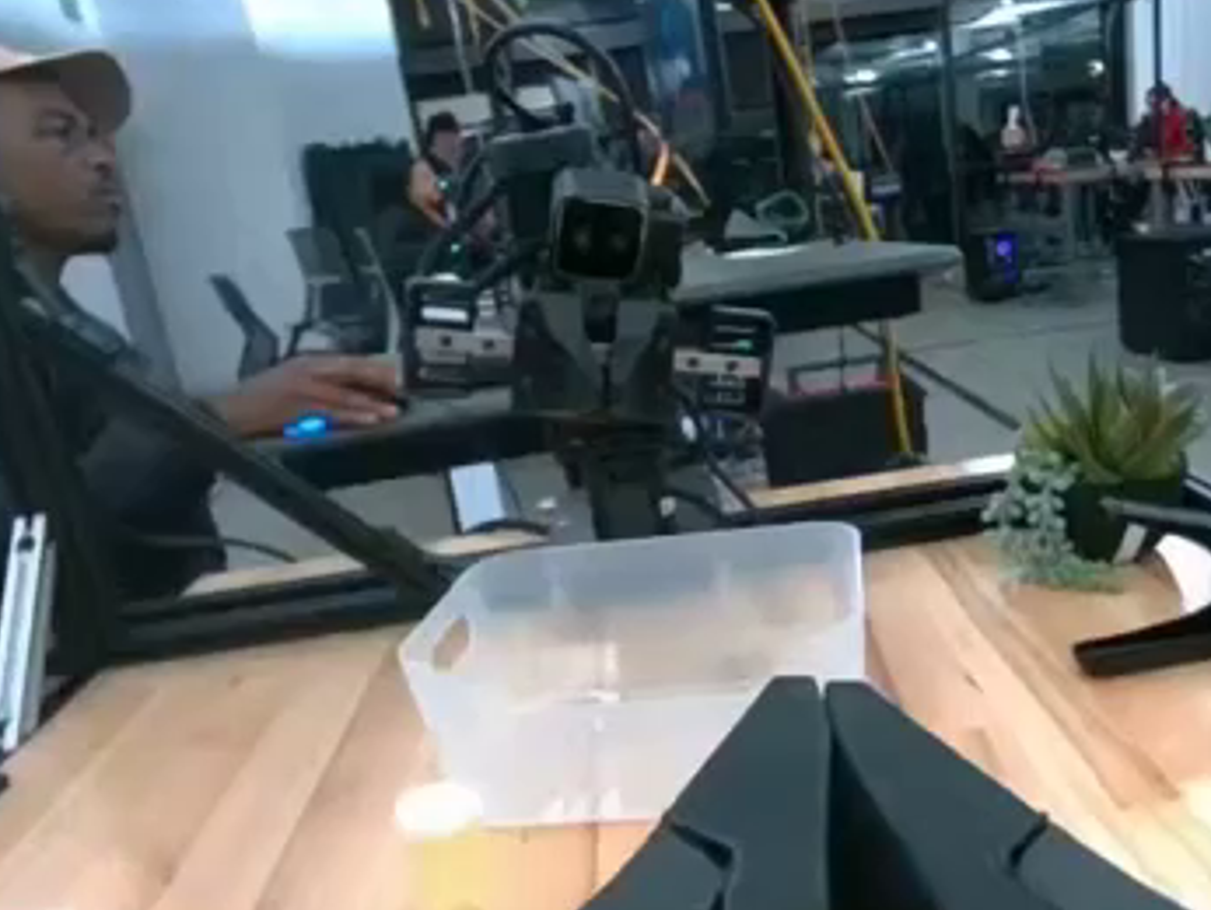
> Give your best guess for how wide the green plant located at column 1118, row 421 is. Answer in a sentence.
To fit around the green plant located at column 1118, row 421, the fingers should spread 8.5 cm.
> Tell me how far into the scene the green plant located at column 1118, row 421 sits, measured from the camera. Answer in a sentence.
In this image, the depth of the green plant located at column 1118, row 421 is roughly 64.8 cm.
